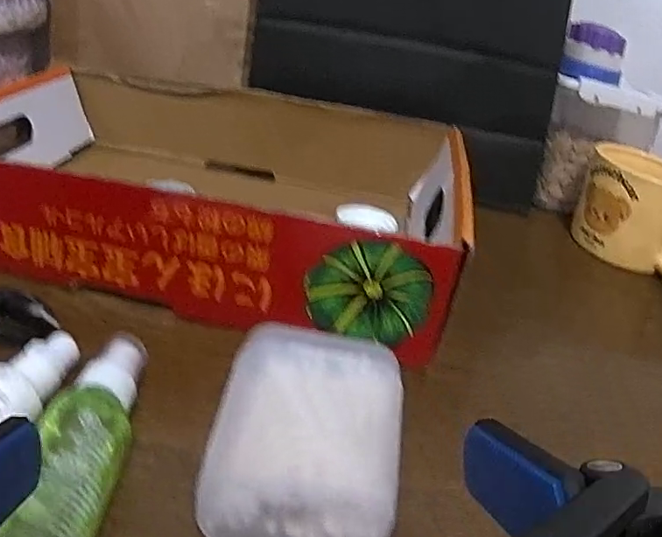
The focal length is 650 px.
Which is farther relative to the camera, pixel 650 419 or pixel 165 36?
pixel 165 36

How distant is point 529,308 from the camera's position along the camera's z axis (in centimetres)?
39.8

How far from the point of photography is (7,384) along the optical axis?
0.725 ft

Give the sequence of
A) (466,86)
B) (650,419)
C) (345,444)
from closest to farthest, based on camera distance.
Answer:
(345,444), (650,419), (466,86)

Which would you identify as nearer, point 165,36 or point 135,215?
point 135,215

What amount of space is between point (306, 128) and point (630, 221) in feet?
0.866

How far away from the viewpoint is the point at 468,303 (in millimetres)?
391

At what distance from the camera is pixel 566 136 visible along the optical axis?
1.759ft

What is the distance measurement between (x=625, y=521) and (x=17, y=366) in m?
0.228

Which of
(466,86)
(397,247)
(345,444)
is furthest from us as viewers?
(466,86)

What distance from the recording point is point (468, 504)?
24.5cm

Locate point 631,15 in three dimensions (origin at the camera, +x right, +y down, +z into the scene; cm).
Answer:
(31.2, -25.4, 57.7)

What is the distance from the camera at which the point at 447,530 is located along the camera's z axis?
231 millimetres

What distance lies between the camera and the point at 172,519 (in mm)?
214

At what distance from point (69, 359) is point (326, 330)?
122 millimetres

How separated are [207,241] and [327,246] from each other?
5.7 centimetres

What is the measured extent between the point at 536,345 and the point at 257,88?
0.307m

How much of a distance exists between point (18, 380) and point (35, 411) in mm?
14

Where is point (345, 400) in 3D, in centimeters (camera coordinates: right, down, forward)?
(0.6, 4.7, 22.8)

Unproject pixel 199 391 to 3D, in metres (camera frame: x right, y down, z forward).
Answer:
(-0.057, 0.054, 0.279)

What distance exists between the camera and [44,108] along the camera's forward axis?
466mm

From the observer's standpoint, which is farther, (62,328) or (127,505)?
(62,328)

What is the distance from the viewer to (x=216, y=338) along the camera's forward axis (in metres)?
0.317
